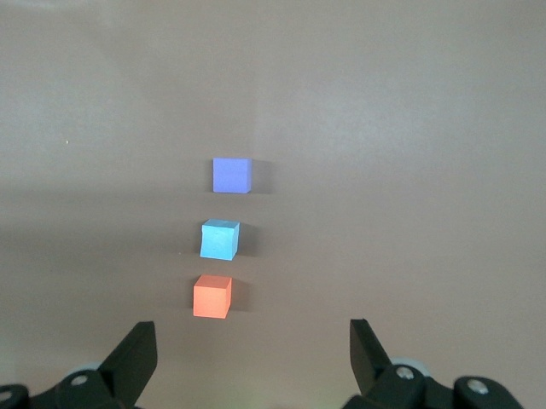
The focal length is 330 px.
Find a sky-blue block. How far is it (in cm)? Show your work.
Position in the image: (220, 233)
Edges: (217, 258), (221, 220)
Apparent size = sqrt((221 - 217)^2 + (258 - 220)^2) = 38 px
Actual size: about 7.4 cm
Distance from the camera = focal length * actual size / apparent size = 330 * 7.4 / 38 = 64.3 cm
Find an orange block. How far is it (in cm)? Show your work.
Position in the image: (211, 289)
Edges: (210, 317), (213, 276)
Apparent size = sqrt((213 - 210)^2 + (317 - 276)^2) = 41 px
Actual size: about 7.7 cm
Distance from the camera = focal length * actual size / apparent size = 330 * 7.7 / 41 = 62.0 cm
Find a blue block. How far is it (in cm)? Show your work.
Position in the image: (232, 172)
Edges: (213, 175), (251, 175)
Apparent size = 251 - 213 = 38 px
Actual size: about 6.6 cm
Distance from the camera = focal length * actual size / apparent size = 330 * 6.6 / 38 = 57.3 cm
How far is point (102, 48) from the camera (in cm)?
61.4
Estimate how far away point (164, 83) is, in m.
0.617
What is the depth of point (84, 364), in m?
0.729
